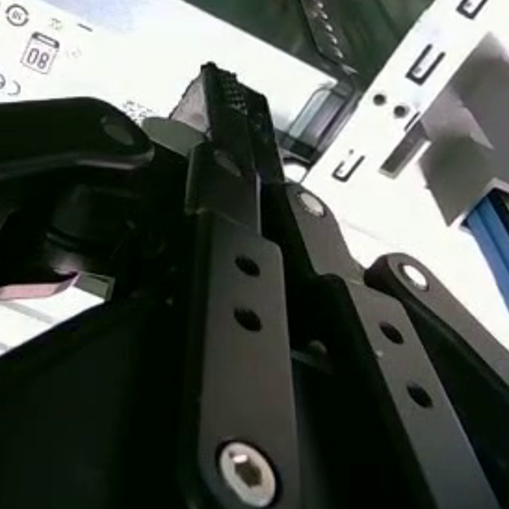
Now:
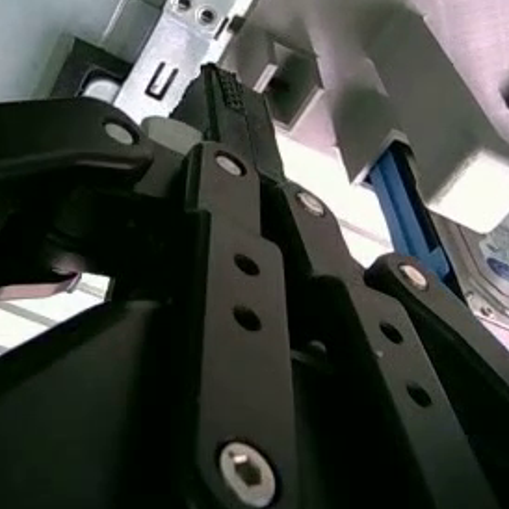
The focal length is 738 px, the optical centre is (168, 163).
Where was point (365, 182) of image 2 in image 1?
[462, 227]
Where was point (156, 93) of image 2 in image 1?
[341, 176]
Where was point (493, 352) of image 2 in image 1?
on the gripper
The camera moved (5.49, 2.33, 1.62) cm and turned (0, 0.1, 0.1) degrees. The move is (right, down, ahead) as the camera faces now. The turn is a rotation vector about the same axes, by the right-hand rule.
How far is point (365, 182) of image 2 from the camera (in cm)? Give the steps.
Match in image 1: (462, 227)
Lens distortion: small
With the camera's turn undone = (462, 227) rotated by (0, -0.1, -0.1) degrees = (461, 226)
Shift in x = 461 - 365 = 96 px
Pixels from centre = 461 - 168 = 293 px
Depth = (focal length * move right - pixels from centre * move ahead) / shift = (738 * 5.49 - 293 * 1.62) / 96 = (4051.62 - 474.66) / 96 = 3576.96 / 96 = 37.3 cm
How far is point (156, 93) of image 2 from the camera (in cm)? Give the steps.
Match in image 1: (341, 176)
Lens distortion: small
With the camera's turn undone = (341, 176) rotated by (0, -0.1, -0.1) degrees = (340, 176)
Shift in x = 340 - 156 = 184 px
Pixels from centre = 340 - 168 = 172 px
Depth = (focal length * move right - pixels from centre * move ahead) / shift = (738 * 5.49 - 172 * 1.62) / 184 = (4051.62 - 278.64) / 184 = 3772.98 / 184 = 20.5 cm
